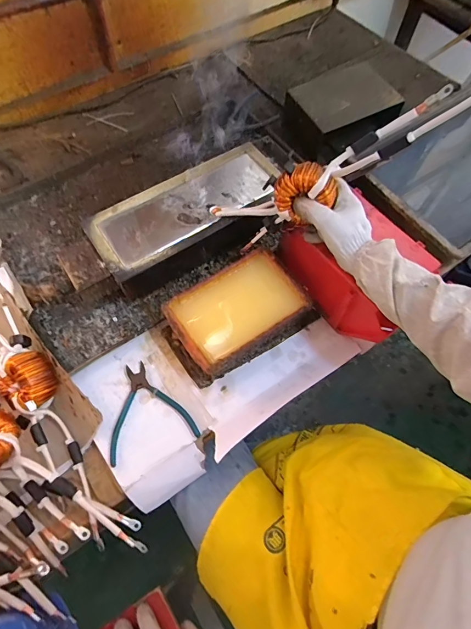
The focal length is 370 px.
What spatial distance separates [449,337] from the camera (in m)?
0.41

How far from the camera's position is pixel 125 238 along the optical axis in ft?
1.92

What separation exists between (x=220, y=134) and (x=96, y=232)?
0.976 ft

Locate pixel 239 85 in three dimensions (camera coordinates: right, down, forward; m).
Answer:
(0.009, -0.582, 0.936)

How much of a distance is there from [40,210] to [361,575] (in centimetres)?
76.7

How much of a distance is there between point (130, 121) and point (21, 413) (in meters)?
0.67

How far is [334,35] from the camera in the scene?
1.04 m

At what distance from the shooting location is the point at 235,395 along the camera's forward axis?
561 millimetres

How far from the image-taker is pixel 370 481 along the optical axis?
473 mm

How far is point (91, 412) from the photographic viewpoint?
1.706 ft

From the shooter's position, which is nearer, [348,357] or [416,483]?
[416,483]

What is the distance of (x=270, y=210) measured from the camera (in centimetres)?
55.4

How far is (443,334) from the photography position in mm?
418

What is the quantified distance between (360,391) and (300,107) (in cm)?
94.8

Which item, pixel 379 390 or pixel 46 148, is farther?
pixel 379 390

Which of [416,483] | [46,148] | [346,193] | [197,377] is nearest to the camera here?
[416,483]

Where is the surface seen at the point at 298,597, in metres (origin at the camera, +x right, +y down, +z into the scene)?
(0.073, 0.327, 0.425)

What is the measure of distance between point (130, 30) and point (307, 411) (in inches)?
46.79

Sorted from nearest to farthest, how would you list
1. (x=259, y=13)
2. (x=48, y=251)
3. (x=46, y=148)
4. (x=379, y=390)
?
(x=48, y=251)
(x=46, y=148)
(x=259, y=13)
(x=379, y=390)

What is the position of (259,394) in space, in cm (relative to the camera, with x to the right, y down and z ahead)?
(3.7, 12.2, 55.7)

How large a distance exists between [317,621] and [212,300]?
0.42 meters

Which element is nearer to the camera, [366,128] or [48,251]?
[48,251]

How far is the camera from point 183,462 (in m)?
0.53
